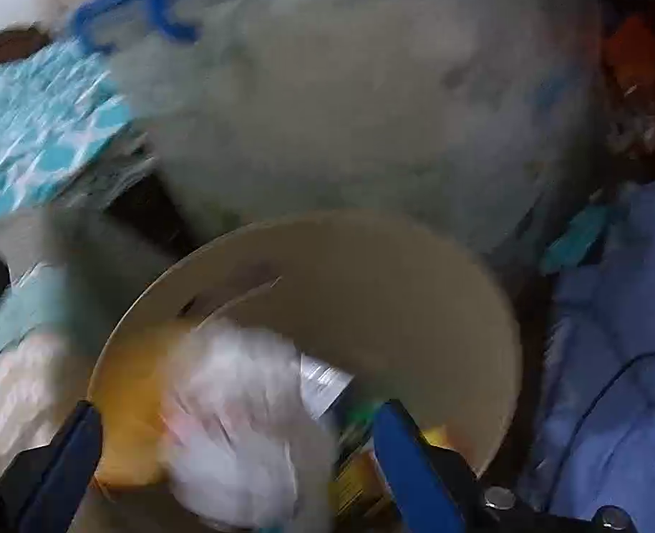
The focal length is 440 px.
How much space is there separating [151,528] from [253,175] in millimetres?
262

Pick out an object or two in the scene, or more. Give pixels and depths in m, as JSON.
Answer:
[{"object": "blurred white bag", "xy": [244, 421], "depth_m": 0.148}]

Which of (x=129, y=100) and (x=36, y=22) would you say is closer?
(x=129, y=100)

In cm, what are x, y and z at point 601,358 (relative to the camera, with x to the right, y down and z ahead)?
(26.7, 7.8, 35.7)

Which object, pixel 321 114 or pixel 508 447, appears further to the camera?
pixel 508 447

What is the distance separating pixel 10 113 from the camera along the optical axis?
4.289 feet

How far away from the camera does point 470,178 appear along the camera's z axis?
0.25 meters

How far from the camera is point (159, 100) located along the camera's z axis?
36.2 cm

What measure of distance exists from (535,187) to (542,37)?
12.0cm

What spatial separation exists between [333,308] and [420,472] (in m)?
0.23

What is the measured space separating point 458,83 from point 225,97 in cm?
16.5

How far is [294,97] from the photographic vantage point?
9.89 inches

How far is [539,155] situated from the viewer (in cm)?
30.0

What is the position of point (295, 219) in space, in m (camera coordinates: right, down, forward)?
(-0.020, -0.030, 0.282)

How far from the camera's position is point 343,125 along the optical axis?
24.8 centimetres

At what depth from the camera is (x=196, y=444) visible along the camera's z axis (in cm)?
14.1

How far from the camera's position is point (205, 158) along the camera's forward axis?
1.224 feet

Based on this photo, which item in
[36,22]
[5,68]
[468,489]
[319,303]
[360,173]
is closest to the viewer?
[468,489]
